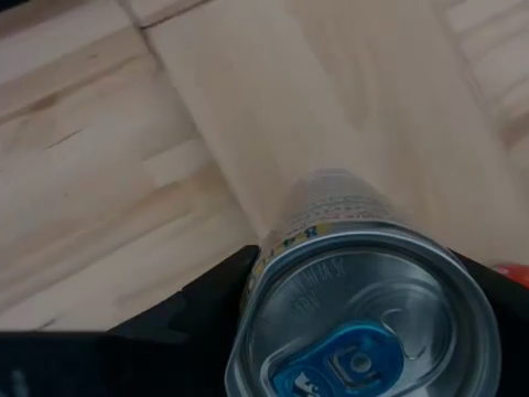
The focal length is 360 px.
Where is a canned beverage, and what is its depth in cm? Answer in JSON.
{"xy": [368, 323], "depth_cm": 6.5}
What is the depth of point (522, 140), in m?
0.32
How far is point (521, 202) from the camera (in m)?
0.28
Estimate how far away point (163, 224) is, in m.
0.27
